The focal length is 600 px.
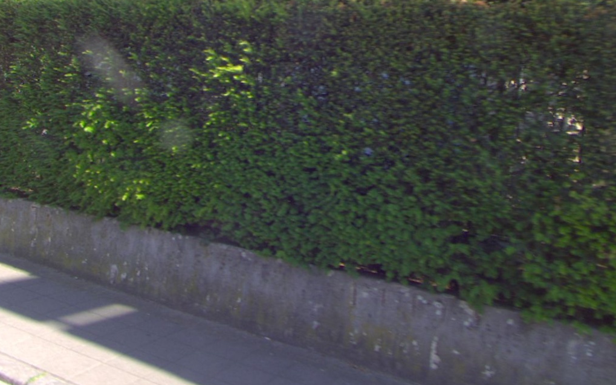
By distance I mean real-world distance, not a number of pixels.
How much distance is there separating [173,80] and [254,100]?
0.78 meters

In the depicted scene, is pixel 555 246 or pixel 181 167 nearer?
pixel 555 246

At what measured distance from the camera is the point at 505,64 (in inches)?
149

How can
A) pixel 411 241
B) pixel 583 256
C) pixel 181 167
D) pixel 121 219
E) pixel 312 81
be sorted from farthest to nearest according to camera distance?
pixel 121 219, pixel 181 167, pixel 312 81, pixel 411 241, pixel 583 256

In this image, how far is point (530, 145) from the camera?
3.67 meters

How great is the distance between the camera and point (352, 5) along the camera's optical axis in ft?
14.0

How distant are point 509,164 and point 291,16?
1.81m

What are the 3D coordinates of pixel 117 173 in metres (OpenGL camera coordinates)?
(-1.59, 0.15, -4.86)

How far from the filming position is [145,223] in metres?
4.85

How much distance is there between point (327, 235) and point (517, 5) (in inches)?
74.2

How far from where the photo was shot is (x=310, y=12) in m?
4.33

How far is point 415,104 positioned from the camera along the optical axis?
3.89 m

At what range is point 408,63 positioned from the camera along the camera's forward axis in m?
3.92

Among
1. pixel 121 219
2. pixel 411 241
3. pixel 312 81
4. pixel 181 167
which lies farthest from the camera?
pixel 121 219

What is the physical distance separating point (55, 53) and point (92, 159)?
1162 millimetres

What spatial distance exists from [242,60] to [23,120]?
243 centimetres

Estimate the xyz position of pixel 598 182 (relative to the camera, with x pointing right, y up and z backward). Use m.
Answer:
(1.60, 0.06, -3.52)

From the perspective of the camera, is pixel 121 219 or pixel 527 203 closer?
pixel 527 203

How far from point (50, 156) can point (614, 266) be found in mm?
4413

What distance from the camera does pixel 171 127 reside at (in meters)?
4.64

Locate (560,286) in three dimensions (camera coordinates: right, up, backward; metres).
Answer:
(1.42, -0.50, -3.61)

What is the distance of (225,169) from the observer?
14.6 feet
